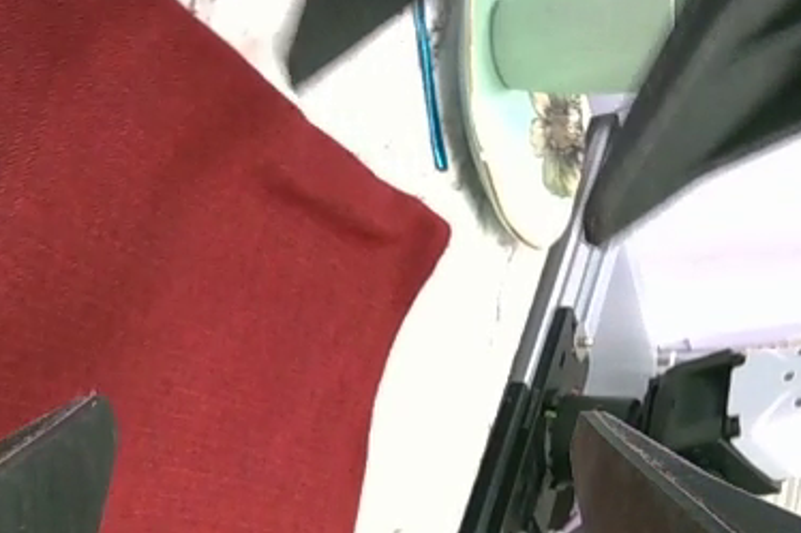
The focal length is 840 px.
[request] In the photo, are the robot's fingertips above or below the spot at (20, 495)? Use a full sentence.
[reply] In the photo, the robot's fingertips are above the spot at (20, 495).
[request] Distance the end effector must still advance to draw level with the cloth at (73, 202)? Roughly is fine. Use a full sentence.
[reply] Along the gripper's pointing direction, the cloth lies ahead of the fingertips by 10 centimeters.
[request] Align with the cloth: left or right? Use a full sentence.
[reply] To bring the tool in line with the cloth, nudge it left.
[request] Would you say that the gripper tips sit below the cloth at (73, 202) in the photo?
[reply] Yes.
